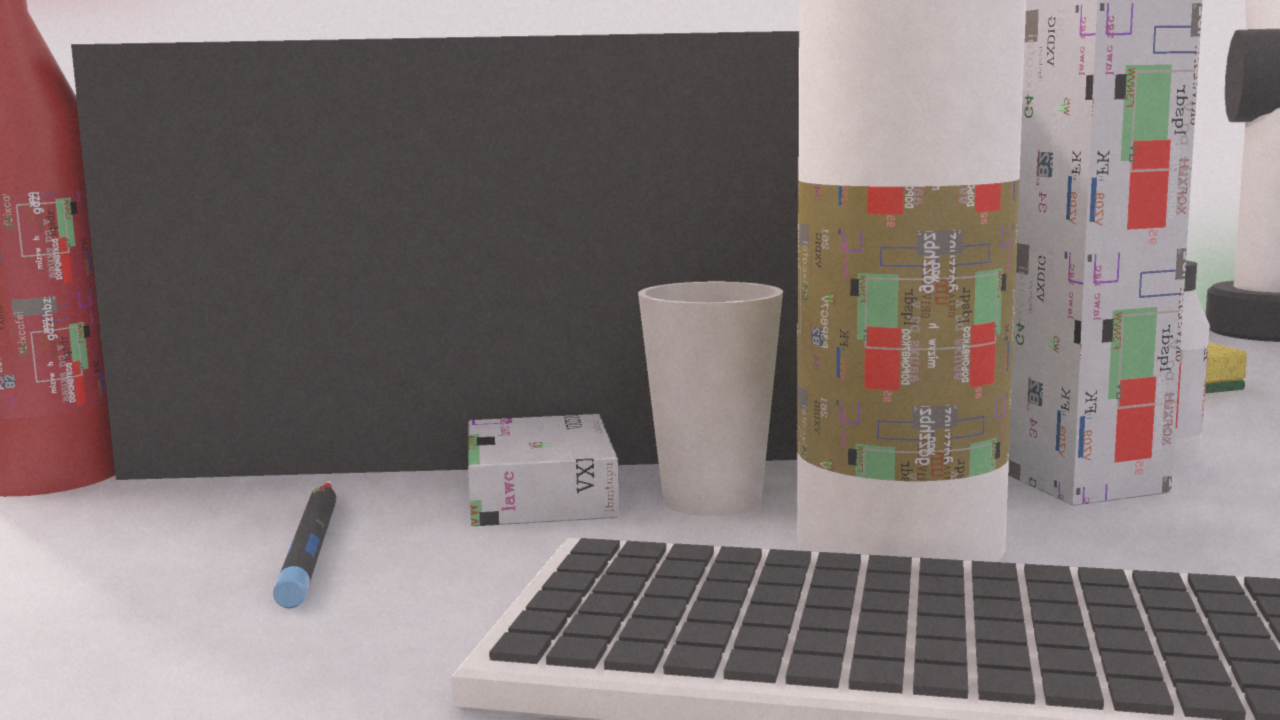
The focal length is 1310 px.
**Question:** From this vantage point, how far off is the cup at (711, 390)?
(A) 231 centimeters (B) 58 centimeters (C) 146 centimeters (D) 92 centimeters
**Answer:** B

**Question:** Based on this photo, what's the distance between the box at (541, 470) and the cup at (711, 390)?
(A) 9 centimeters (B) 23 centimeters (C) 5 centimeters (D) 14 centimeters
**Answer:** A

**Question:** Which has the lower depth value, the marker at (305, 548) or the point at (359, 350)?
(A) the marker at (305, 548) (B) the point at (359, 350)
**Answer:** A

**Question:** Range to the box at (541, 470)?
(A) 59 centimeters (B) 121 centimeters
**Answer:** A

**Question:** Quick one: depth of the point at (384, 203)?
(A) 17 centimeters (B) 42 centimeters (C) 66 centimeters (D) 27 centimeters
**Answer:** C

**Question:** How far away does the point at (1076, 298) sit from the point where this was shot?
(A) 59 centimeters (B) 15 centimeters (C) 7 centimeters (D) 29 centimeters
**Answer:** A

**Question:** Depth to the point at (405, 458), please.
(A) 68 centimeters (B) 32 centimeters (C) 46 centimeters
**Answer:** A

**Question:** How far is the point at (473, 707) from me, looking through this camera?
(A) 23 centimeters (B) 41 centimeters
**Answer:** B

